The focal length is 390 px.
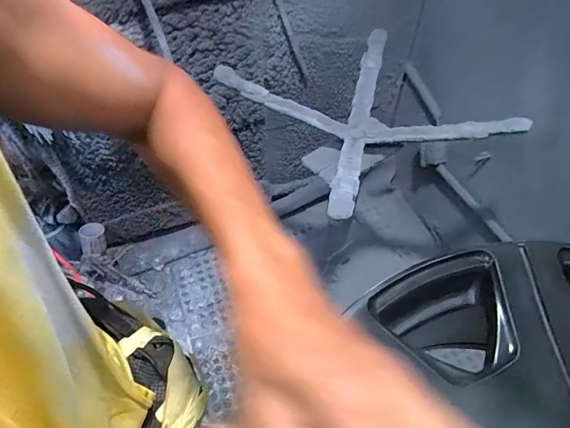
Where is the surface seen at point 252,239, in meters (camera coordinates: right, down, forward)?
(-0.020, 0.015, 0.235)

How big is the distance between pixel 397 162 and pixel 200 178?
4.732ft

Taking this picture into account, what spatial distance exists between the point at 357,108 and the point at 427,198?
2.427 ft

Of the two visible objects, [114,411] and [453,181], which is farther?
[453,181]

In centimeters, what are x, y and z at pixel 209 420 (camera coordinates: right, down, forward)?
(-23.8, 65.0, 122.4)

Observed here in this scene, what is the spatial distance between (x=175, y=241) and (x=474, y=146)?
1192 millimetres

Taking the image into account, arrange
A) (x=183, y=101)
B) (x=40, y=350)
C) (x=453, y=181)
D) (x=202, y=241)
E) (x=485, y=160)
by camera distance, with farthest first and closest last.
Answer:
1. (x=202, y=241)
2. (x=453, y=181)
3. (x=485, y=160)
4. (x=183, y=101)
5. (x=40, y=350)

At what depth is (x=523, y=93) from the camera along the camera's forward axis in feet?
4.100

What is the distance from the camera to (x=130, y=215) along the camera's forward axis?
1.514 metres

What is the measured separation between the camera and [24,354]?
0.668 ft

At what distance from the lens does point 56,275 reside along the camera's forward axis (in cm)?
23.2

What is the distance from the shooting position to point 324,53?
130.2cm

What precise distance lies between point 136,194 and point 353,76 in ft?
2.977

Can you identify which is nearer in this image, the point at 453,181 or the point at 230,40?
the point at 230,40

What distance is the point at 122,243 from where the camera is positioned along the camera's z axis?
1.618 meters

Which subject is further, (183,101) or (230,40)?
(230,40)

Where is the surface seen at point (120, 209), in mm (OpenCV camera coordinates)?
(-627, -16, 1479)

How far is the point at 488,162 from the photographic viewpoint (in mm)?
1266

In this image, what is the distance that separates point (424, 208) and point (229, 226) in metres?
1.526

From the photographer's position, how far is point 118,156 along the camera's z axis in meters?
1.207

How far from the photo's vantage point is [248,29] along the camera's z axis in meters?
1.082

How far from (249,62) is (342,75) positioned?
390mm

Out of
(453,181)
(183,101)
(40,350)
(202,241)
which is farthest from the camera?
(202,241)
